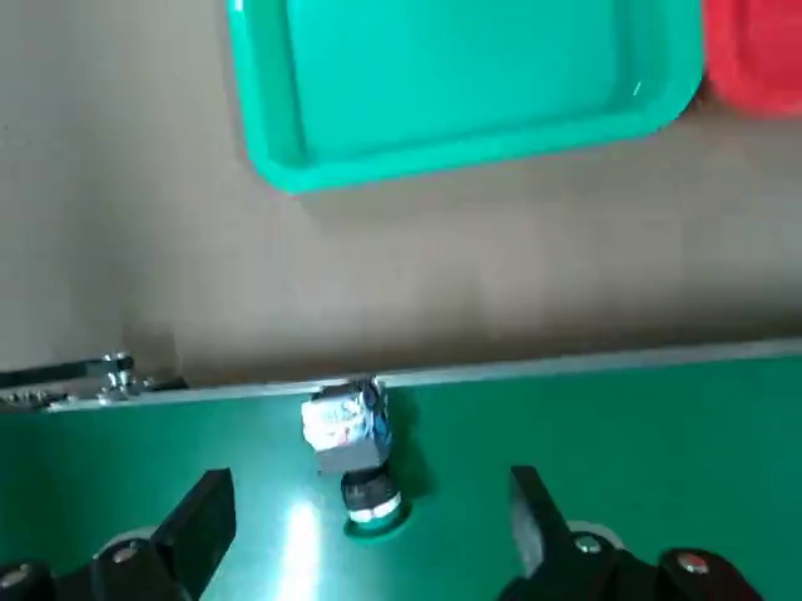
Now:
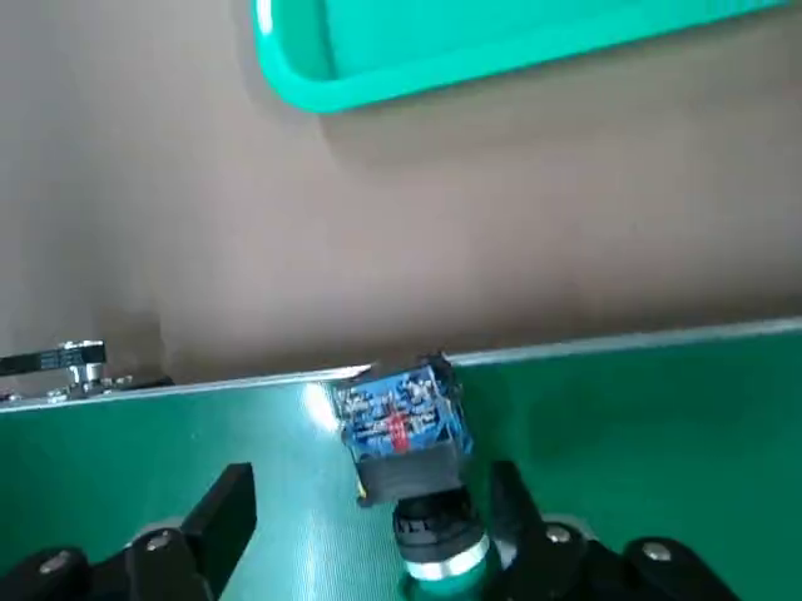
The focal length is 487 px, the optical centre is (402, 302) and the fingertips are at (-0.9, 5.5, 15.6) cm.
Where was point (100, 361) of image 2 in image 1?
[130, 367]
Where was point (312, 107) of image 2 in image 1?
[292, 189]
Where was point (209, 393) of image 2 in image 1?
[214, 401]
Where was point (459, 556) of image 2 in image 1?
[381, 506]
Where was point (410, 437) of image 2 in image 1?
[348, 436]
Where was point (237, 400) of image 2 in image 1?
[235, 406]
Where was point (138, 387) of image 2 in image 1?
[160, 389]
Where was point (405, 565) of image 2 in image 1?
[348, 512]
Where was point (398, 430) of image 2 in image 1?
[341, 432]
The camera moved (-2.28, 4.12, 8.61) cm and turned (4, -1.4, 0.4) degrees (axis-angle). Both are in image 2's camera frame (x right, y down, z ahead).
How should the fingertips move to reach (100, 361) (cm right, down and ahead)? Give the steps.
Same point in image 1: (130, 367)
Lens distortion: small
With the camera's turn undone = (130, 367) rotated by (-4, 1.4, -0.4) degrees = (143, 403)
Parallax in x = 143 - 100 = 43 px
Pixels from centre = 143 - 402 = -259 px
Depth = (focal length * move right - pixels from centre * move ahead) / parallax = (487 * (-2.28) - (-259) * 8.61) / 43 = (-1110.36 - (-2229.99)) / 43 = 1119.63 / 43 = 26.0 cm
Right of the camera: about -16.3 cm
Down from the camera: about 3.2 cm
Offset = (right, down, depth) - fingertips = (-16.3, 3.2, 26.0) - (-0.9, 5.5, 15.6) = (-15.4, -2.3, 10.4) cm
Between the fingers? no
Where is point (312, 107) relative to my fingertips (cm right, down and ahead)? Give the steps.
Same point in image 1: (292, 189)
Lens distortion: small
With the camera's turn undone = (292, 189) rotated by (-4, 1.4, -0.4) degrees = (305, 226)
Parallax in y = 226 - 107 = 119 px
Pixels from centre = 226 - 302 = -76 px
Depth = (focal length * move down - pixels from centre * move ahead) / parallax = (487 * 4.12 - (-76) * 8.61) / 119 = (2006.44 - (-654.36)) / 119 = 2660.8 / 119 = 22.4 cm
Right of the camera = (x - centre x) * depth / focal length = (312 - 402) * 22.4 / 487 = -4.1 cm
Down from the camera = (y - centre y) * depth / focal length = (107 - 302) * 22.4 / 487 = -9.0 cm
Offset = (right, down, depth) - fingertips = (-4.1, -9.0, 22.4) - (-0.9, 5.5, 15.6) = (-3.2, -14.5, 6.8) cm
Between the fingers? no
